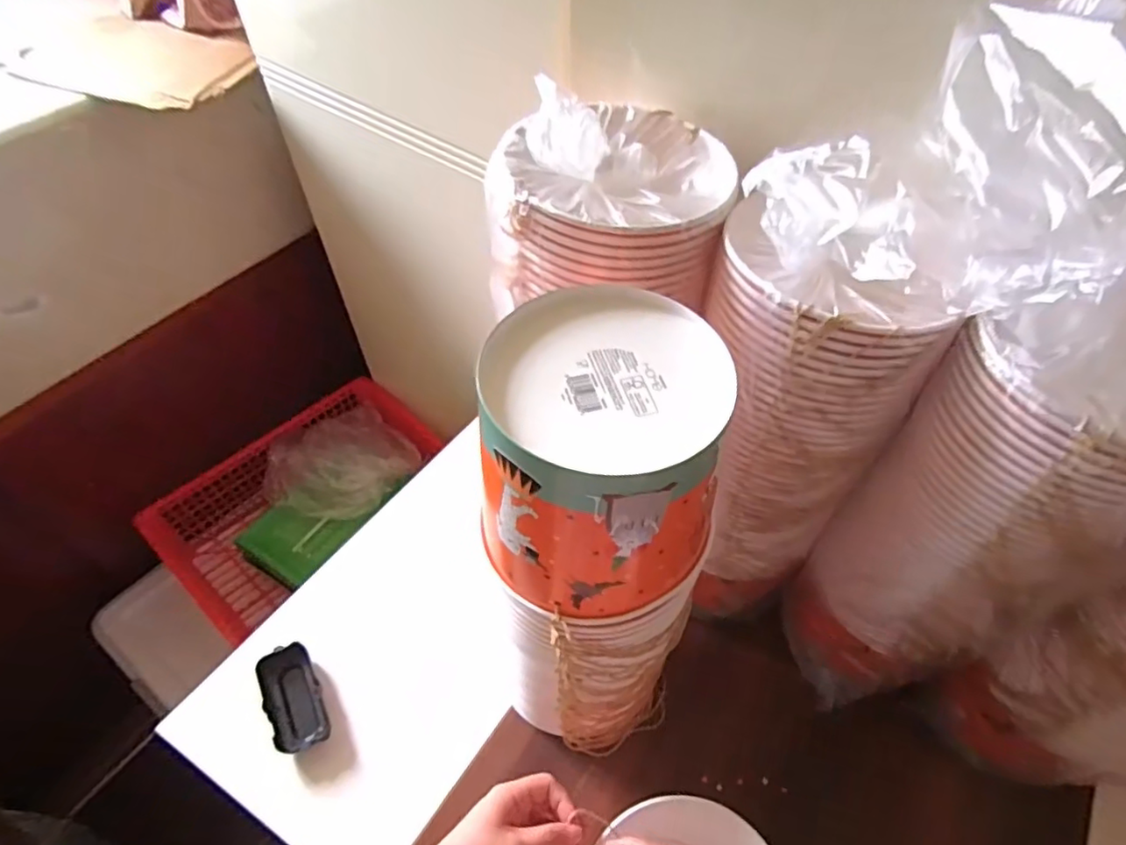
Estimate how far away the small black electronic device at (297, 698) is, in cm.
61.0
